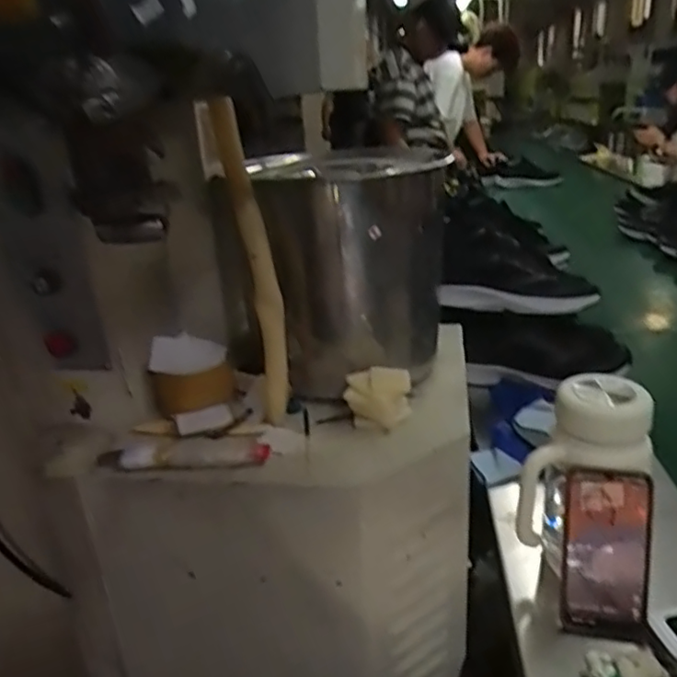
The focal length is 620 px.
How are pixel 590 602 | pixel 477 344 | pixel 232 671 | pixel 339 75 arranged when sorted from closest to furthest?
pixel 339 75 → pixel 590 602 → pixel 232 671 → pixel 477 344

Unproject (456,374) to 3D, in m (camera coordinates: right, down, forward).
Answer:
(0.138, 0.042, 0.719)

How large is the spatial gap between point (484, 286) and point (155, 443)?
0.638 metres

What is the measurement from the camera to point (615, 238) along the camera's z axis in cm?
203.0

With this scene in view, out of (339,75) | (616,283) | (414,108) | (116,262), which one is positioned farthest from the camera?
(414,108)

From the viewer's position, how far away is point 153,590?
27.00 inches

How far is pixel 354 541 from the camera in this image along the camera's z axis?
575mm

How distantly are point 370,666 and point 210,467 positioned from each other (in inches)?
10.79

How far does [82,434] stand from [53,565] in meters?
0.648

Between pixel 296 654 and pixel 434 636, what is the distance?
0.151 meters

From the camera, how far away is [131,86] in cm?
26.6

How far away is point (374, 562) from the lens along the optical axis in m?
0.588

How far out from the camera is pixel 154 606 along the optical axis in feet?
2.315

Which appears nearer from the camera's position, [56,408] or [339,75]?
[339,75]

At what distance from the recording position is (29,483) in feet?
3.576

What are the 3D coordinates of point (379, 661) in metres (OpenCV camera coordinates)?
(0.042, 0.335, 0.639)

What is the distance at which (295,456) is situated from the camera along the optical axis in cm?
60.4

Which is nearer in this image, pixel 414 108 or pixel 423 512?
pixel 423 512

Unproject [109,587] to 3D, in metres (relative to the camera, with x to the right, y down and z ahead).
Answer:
(-0.263, 0.285, 0.706)

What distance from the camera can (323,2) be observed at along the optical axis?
0.459 meters

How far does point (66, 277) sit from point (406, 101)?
1855 millimetres

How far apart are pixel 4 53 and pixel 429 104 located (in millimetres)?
2274

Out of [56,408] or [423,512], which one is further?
[56,408]
